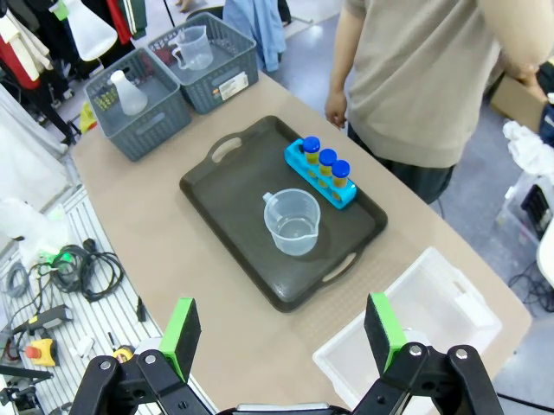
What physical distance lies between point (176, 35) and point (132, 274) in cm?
72.0

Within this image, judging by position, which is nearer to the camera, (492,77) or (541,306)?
(541,306)

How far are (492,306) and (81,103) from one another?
9.771 feet

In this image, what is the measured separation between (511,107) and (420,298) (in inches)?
76.20

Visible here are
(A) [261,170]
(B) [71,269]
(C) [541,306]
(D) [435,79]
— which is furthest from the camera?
(C) [541,306]

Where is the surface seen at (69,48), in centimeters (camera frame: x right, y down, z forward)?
(-117.4, -92.6, 132.2)

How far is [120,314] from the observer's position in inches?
29.30

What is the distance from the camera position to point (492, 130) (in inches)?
67.44

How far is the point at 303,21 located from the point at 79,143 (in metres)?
2.326

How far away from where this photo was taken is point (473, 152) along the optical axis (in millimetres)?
1661

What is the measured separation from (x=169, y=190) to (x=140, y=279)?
22.1 cm

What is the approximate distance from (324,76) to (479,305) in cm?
197.6

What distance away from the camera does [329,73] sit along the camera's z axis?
6.866 feet

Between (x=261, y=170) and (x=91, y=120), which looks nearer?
(x=261, y=170)

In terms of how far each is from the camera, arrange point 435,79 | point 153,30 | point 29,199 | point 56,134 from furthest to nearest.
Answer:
point 153,30
point 56,134
point 29,199
point 435,79

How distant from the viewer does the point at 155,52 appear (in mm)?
835

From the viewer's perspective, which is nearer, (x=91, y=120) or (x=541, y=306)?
(x=541, y=306)

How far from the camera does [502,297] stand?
1.715 ft

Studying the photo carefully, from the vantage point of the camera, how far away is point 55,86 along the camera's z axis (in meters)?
2.159

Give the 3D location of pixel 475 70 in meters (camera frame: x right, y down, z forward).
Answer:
(0.354, -0.255, 0.443)

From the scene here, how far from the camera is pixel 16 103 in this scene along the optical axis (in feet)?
4.889

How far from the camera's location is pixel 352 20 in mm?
642

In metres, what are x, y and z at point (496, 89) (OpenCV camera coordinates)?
(1.504, -0.849, 1.673)
